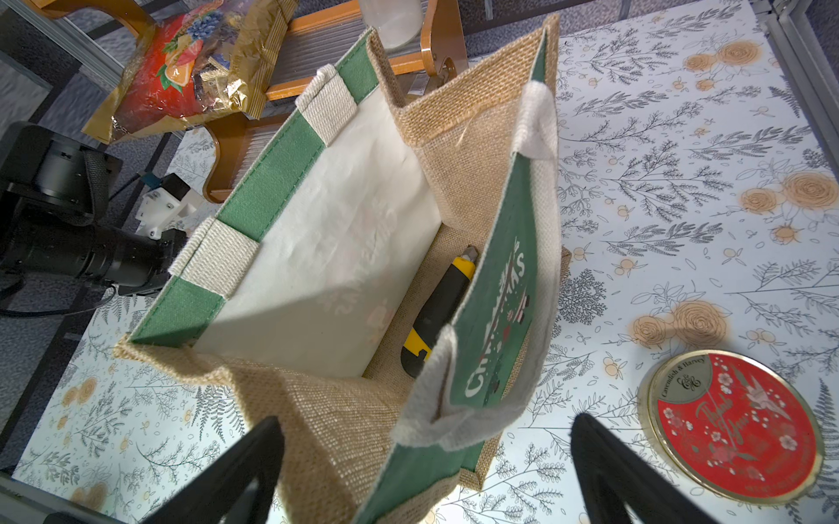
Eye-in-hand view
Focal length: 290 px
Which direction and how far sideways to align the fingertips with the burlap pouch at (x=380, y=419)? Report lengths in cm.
Laterally, the burlap pouch at (x=380, y=419) lies away from the gripper tips by 2.8 centimetres left.
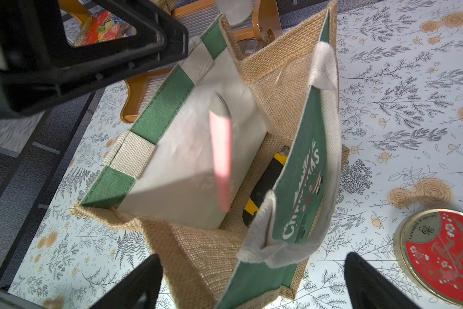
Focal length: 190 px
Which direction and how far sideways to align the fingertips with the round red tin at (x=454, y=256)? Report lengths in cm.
Laterally, the round red tin lies away from the gripper tips by 24.0 centimetres right.
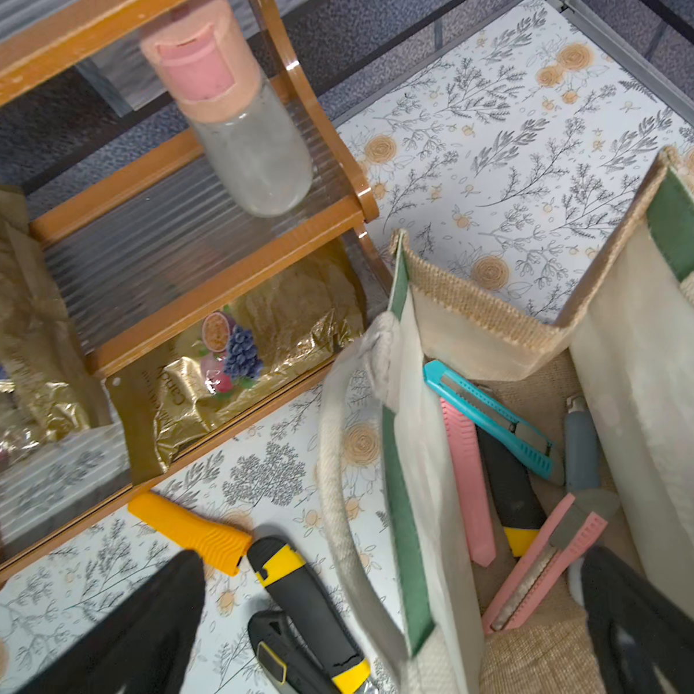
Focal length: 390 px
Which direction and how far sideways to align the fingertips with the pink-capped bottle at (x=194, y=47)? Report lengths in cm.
Laterally, the pink-capped bottle lies away from the gripper tips by 9.1 centimetres left.
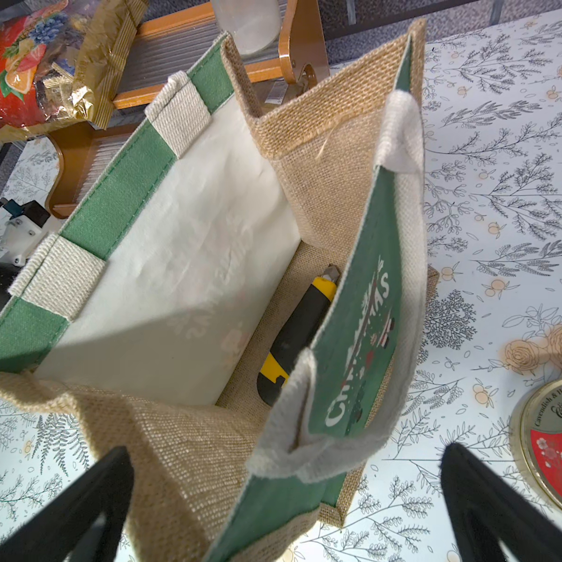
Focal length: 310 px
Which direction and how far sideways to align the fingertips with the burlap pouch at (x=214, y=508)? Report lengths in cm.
Laterally, the burlap pouch at (x=214, y=508) lies away from the gripper tips by 2.9 centimetres left.
